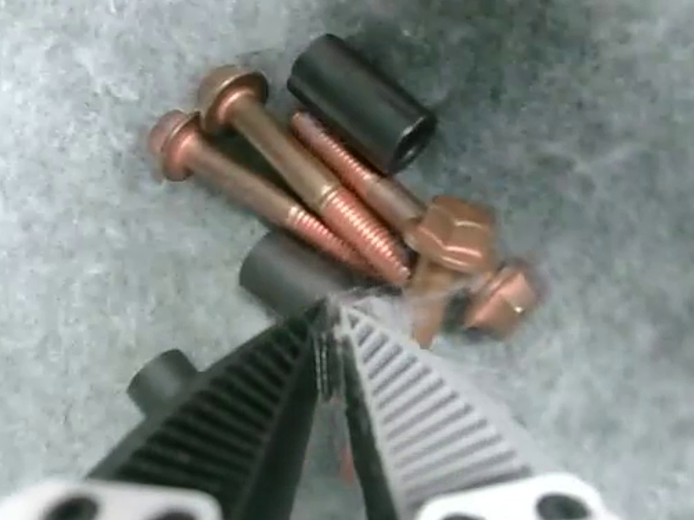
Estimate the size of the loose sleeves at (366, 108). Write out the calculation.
True span ≈ 3.6 cm
Edges: (300, 53), (419, 153)
Span in pixels = √((419 − 300)² + (153 − 53)²) = 155 px
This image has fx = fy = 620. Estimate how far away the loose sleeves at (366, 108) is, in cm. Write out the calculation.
Distance from the camera = focal length × true span / span in pixels = 620 × 3.6 / 155 = 14.4 cm
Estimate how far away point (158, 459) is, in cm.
8.5
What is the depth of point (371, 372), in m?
0.104
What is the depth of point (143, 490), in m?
0.075
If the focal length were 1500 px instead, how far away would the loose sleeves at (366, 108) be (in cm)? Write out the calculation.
Distance from the camera = focal length × true span / span in pixels = 1500 × 3.6 / 155 = 34.8 cm
